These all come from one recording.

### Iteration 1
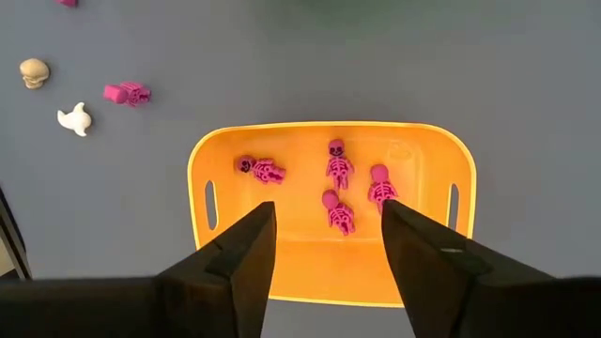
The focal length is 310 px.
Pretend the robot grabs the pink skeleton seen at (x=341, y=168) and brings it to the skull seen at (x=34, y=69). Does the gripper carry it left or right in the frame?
left
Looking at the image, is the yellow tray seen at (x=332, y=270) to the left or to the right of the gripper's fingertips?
right
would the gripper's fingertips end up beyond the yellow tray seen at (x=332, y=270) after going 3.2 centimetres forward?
nope

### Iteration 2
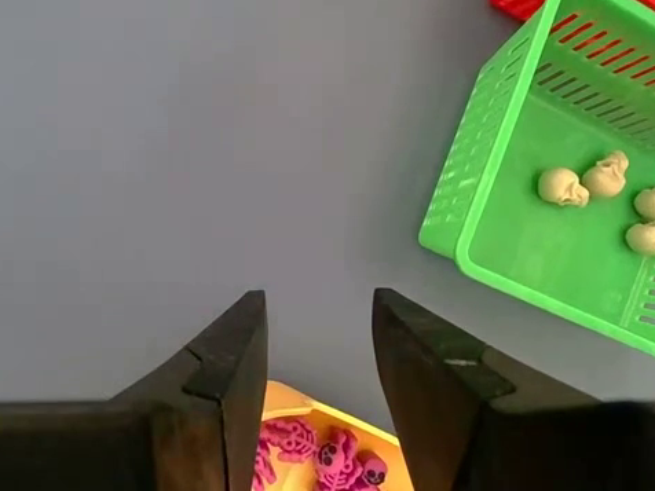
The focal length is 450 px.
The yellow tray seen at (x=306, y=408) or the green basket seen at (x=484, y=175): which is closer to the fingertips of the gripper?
the yellow tray
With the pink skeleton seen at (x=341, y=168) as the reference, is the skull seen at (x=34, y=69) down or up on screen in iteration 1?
up
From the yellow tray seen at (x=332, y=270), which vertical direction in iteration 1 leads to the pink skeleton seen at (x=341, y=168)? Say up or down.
up
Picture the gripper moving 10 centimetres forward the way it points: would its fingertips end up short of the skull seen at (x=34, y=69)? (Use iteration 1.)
yep
